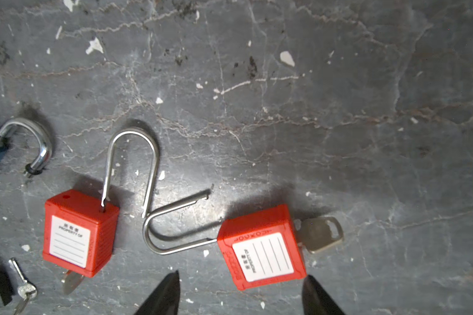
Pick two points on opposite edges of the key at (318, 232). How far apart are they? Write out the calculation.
Real size ≈ 2.3 cm
Edge pixels: (313, 217), (325, 248)
Apparent size = √((325 − 313)² + (248 − 217)²) = 33 px
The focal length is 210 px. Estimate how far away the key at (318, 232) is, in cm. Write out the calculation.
Depth = focal length × real size ÷ apparent size = 210 × 2.3 ÷ 33 = 14.6 cm
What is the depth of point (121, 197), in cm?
15.0
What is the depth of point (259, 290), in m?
0.158
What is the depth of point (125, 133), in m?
0.127
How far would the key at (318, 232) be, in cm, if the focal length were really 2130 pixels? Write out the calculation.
Depth = focal length × real size ÷ apparent size = 2130 × 2.3 ÷ 33 = 148.5 cm
